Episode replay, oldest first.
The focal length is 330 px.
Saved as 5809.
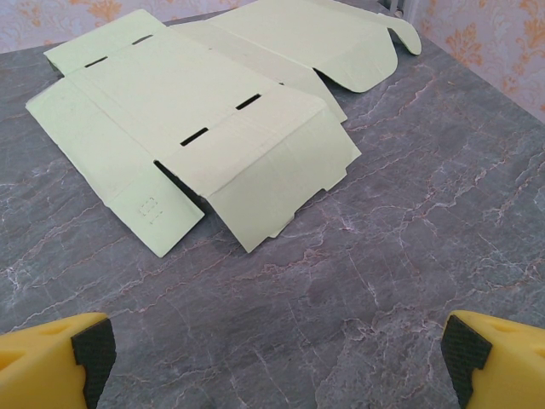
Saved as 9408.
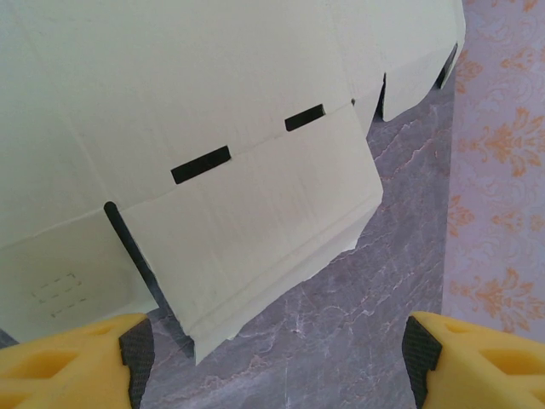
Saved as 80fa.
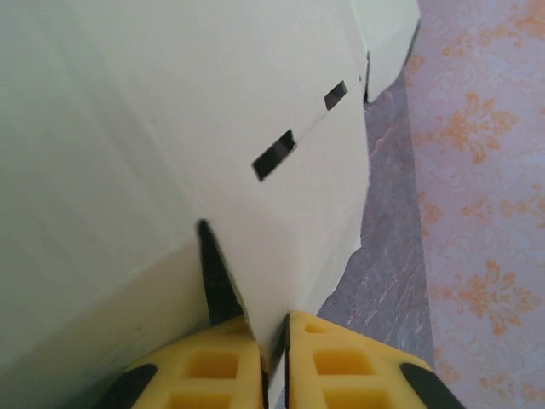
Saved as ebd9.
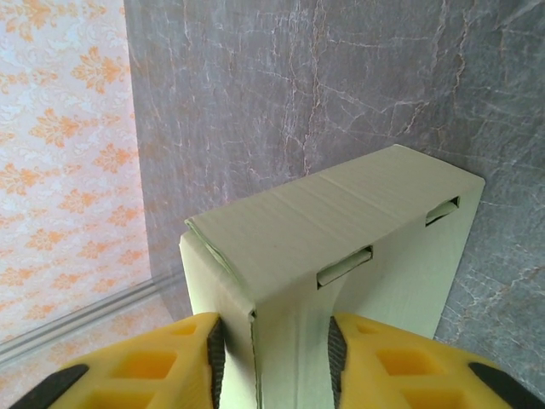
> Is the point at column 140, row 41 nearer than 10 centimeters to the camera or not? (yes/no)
No
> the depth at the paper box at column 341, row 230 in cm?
9.4 centimeters
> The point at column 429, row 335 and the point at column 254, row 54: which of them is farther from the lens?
The point at column 254, row 54
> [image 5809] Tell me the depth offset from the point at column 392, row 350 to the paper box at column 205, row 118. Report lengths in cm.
6.8 centimeters
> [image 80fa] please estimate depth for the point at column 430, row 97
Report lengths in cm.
30.0 centimeters
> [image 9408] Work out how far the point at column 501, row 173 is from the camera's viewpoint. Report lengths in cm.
29.6 centimeters
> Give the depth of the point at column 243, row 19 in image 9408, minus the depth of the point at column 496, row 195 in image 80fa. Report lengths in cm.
-15.9 centimeters
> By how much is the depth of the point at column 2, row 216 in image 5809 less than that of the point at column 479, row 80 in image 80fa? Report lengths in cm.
6.3 centimeters
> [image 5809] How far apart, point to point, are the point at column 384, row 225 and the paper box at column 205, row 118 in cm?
12.9 centimeters
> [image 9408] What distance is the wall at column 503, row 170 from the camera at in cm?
29.4 centimeters
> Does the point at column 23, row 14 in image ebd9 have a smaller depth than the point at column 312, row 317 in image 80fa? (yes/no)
No
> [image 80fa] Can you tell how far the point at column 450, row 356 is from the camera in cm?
28.4 centimeters
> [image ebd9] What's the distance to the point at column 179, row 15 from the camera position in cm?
27.0 centimeters
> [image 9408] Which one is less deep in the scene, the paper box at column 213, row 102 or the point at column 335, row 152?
The paper box at column 213, row 102
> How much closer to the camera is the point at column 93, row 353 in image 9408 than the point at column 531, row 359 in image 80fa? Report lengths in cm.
17.9 centimeters
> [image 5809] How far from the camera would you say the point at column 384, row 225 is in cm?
19.0 centimeters
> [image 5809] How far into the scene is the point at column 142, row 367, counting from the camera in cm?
14.9 centimeters
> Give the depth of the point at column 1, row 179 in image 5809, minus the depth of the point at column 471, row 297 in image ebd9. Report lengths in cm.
9.2 centimeters
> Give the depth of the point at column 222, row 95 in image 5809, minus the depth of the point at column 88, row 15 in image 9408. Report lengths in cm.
14.9 centimeters
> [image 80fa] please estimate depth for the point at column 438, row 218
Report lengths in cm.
29.4 centimeters
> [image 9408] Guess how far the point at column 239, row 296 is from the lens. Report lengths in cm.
10.8 centimeters
